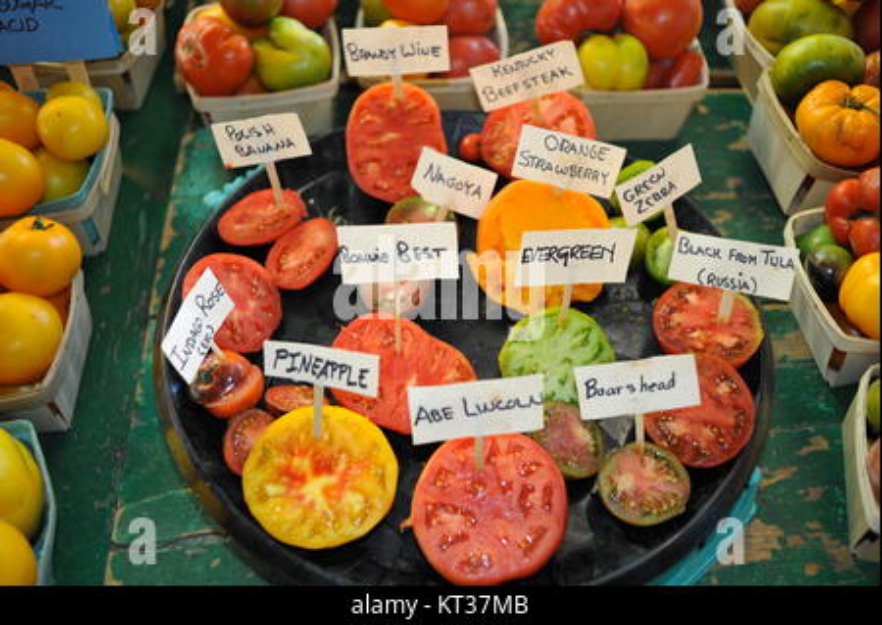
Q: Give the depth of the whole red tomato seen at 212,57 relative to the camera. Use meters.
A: 1.022 meters.
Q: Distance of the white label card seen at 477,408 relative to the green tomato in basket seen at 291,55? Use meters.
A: 0.456 meters.
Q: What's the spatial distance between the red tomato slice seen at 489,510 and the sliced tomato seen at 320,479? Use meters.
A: 0.107 meters.
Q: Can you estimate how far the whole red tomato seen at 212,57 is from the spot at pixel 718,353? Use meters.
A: 0.488 meters.
